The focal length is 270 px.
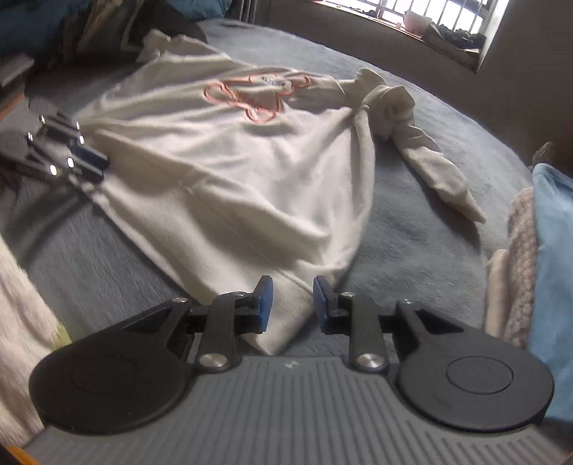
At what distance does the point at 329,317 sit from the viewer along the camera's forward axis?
8.7cm

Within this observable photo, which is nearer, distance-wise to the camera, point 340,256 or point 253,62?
point 340,256

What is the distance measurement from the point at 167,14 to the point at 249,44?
276 millimetres

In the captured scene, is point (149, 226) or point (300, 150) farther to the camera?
point (300, 150)

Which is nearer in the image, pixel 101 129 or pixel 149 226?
pixel 149 226

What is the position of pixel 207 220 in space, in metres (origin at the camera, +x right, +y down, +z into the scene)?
(-0.079, -0.004, 0.239)

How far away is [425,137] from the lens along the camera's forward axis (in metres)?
0.391

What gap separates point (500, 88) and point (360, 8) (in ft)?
4.539

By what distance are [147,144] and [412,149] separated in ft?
1.289

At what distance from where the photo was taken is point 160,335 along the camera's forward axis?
6.1 cm

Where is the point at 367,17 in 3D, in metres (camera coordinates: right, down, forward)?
(0.459, -1.264, 1.200)

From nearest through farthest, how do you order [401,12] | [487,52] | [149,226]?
[149,226] → [487,52] → [401,12]

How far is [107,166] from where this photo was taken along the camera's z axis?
0.263m

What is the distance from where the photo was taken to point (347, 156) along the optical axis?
33.5 cm

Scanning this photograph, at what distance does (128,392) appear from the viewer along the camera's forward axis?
0.134ft

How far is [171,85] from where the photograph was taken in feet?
1.322

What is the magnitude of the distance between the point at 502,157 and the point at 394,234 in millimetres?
594

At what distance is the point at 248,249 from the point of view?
0.758ft

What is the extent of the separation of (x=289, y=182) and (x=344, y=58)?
0.679 meters

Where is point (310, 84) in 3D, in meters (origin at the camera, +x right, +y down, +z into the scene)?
(0.033, -0.250, 0.426)

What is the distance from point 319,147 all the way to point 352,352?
31.2 cm

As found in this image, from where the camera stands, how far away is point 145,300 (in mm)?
192

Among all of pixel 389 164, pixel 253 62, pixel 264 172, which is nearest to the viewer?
pixel 264 172
